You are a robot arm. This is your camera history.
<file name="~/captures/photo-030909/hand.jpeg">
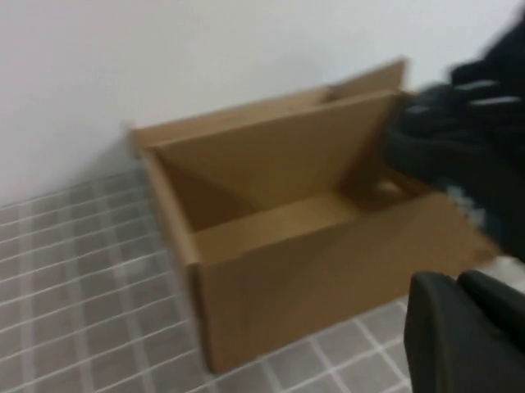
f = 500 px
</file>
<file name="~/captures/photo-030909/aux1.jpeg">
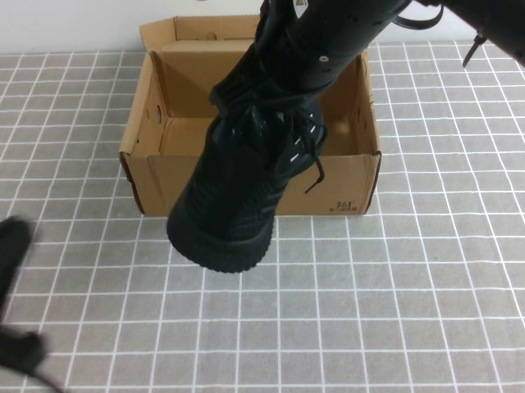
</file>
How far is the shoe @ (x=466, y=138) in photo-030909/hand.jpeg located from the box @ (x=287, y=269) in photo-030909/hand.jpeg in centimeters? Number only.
17.2

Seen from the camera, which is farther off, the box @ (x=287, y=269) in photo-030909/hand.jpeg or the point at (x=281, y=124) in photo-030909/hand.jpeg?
point at (x=281, y=124) in photo-030909/hand.jpeg

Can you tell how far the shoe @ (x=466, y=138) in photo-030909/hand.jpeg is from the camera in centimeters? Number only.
29.1

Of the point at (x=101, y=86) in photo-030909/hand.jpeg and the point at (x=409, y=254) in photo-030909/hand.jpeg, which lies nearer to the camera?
point at (x=409, y=254) in photo-030909/hand.jpeg

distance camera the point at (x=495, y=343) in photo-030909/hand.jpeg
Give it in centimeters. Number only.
8.0

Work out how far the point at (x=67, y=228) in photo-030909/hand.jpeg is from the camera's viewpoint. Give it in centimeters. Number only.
64.0

